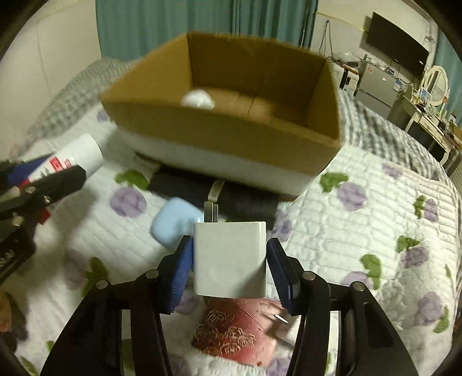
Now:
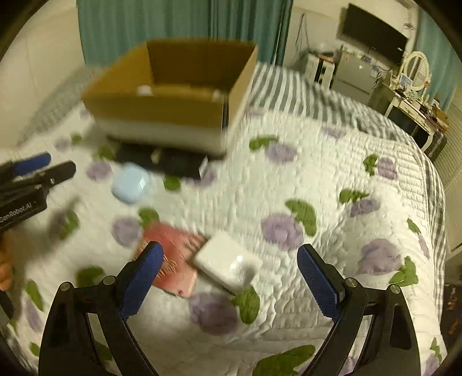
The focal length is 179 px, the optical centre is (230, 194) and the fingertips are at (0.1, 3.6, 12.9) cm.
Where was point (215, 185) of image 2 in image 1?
[292, 239]
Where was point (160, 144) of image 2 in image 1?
[217, 176]
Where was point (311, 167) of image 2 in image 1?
[378, 214]
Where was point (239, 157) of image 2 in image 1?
[312, 201]
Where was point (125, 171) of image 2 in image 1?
[170, 210]
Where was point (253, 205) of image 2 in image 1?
[333, 264]
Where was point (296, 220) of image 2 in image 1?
[368, 276]
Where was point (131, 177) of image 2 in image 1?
[179, 218]
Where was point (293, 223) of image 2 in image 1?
[366, 280]
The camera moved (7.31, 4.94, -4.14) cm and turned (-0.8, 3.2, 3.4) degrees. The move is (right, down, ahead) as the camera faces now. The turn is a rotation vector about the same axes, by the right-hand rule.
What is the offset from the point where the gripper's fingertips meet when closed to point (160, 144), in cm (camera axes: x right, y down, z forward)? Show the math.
Same point in image 1: (217, 176)
Lens distortion: too large to triangulate
Estimated depth ≈ 22.4 cm
Right of the camera ≈ -9.6 cm
Down from the camera ≈ -6.8 cm
From the fingertips = (right, down, depth) - fingertips = (-9.6, -6.8, 22.4) - (0.1, 3.6, 12.9) = (-9.7, -10.4, 9.5) cm
Between the fingers? no
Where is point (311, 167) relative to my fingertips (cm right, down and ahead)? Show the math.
Same point in image 1: (378, 214)
Lens distortion: too large to triangulate
Estimated depth ≈ 22.4 cm
Right of the camera ≈ 11.1 cm
Down from the camera ≈ -3.7 cm
From the fingertips = (right, down, depth) - fingertips = (11.1, -3.7, 22.4) - (0.1, 3.6, 12.9) = (11.0, -7.3, 9.5) cm
Between the fingers? no
